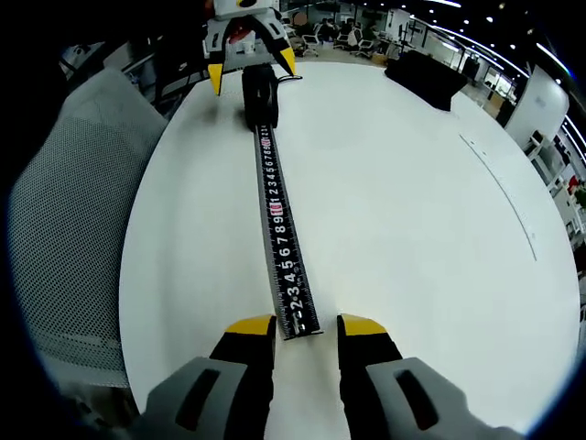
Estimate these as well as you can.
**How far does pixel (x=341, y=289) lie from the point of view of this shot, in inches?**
5.6in

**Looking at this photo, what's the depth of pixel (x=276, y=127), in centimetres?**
24.0cm

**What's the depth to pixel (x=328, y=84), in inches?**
13.5in

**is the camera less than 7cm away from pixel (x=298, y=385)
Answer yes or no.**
No

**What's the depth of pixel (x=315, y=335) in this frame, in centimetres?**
12.4cm

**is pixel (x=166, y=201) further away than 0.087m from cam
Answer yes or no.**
Yes

